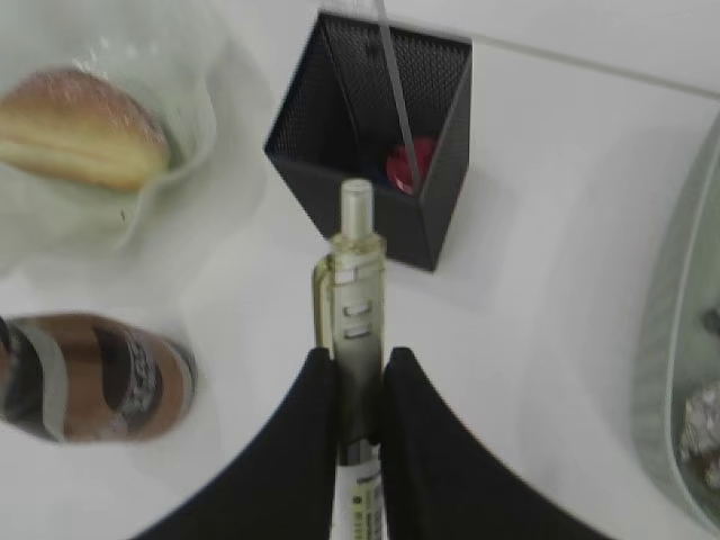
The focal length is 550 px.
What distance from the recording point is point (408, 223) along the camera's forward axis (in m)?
0.25

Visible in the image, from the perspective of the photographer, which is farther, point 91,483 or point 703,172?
point 91,483

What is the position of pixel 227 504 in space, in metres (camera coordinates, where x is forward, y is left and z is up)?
(0.065, 0.016, -0.030)

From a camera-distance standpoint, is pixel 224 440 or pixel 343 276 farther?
pixel 224 440

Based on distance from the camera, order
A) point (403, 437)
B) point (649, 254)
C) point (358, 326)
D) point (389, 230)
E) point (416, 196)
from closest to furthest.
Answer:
point (403, 437)
point (358, 326)
point (416, 196)
point (389, 230)
point (649, 254)

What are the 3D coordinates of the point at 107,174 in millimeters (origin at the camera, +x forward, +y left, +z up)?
(329, 151, 43)

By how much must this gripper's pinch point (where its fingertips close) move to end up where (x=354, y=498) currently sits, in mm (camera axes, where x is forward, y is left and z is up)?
(3, 1, -31)

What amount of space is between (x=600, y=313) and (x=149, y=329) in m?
0.26

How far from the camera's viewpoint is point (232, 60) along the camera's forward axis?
391mm

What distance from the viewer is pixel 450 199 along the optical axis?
0.30m

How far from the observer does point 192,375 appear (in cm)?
33.0

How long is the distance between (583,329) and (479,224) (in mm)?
80

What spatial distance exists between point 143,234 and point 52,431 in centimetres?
15.4

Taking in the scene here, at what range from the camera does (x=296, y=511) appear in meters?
0.06

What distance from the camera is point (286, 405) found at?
9.2cm

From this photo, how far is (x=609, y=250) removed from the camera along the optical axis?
305 millimetres

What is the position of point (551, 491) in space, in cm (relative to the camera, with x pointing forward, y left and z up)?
(27.7, -9.4, -12.1)

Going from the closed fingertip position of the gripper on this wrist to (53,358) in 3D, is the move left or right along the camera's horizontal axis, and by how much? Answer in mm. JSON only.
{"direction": "left", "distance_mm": 125}

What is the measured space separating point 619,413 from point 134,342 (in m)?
0.25

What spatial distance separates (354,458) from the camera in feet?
0.39

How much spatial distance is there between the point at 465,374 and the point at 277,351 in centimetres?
10.9

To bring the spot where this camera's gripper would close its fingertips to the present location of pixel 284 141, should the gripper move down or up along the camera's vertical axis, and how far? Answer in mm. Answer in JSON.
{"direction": "up", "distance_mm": 74}

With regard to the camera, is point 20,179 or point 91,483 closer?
point 91,483

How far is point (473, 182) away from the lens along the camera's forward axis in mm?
332

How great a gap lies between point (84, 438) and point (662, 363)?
246mm

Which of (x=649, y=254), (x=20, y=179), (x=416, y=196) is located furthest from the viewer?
(x=20, y=179)

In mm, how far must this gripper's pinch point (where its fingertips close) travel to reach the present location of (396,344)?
195
